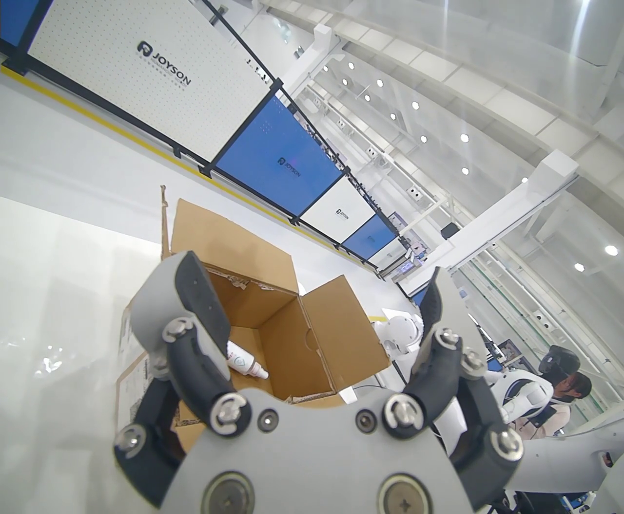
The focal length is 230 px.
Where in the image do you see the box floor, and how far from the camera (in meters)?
[253,340], 0.572 meters

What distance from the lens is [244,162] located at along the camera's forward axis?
254.4cm

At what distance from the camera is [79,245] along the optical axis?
1.309 ft

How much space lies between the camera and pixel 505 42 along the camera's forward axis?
3.614 m

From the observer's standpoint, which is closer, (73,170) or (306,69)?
(73,170)

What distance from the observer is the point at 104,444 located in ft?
0.878

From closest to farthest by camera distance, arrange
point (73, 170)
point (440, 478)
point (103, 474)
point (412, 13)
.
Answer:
point (440, 478)
point (103, 474)
point (73, 170)
point (412, 13)

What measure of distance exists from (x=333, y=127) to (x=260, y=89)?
14.972 ft

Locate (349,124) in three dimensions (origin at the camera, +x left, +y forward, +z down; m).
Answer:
(-0.819, 5.984, -3.456)

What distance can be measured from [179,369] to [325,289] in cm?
48.7

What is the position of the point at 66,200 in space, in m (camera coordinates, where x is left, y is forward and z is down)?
(1.264, 1.083, -0.287)

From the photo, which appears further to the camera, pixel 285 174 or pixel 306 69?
pixel 306 69

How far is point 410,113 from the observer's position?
18.730 feet

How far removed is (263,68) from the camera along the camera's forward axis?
196.7cm

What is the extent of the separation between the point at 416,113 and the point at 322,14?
3.415 metres

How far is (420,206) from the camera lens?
19.700 ft

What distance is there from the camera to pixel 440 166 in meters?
6.014

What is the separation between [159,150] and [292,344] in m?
2.285

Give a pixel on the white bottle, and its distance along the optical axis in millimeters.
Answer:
[246, 362], 471 millimeters
